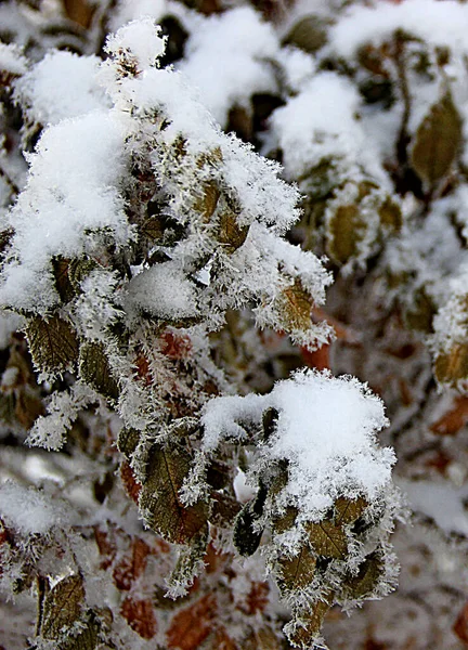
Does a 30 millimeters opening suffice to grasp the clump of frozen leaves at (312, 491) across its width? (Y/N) N
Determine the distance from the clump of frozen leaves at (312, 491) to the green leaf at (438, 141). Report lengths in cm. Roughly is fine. 25 centimeters
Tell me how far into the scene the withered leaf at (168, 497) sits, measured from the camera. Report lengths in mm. 407 millimeters
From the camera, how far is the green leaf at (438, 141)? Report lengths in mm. 556 millimeters
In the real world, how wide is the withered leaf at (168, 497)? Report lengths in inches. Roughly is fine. 1 inch
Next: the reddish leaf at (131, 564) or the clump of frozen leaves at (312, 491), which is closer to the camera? the clump of frozen leaves
